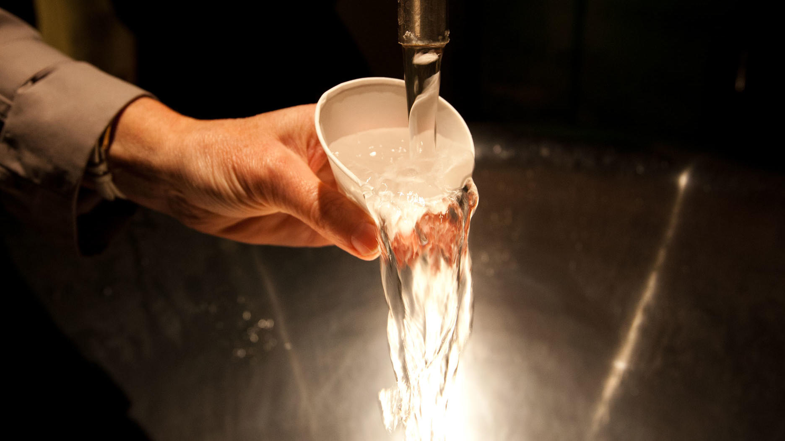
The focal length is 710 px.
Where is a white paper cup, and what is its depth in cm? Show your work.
Location: (375, 115)
Edges: (315, 122), (463, 121)
Size in the image = √((463 - 315)² + (122 - 121)²) = 148 px
Real size ≈ 7.7 cm
Distance = focal length · real size / size in the image = 710 · 7.7 / 148 = 36.9 cm
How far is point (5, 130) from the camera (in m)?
0.437
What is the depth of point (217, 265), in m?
0.566
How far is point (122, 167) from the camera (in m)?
0.462
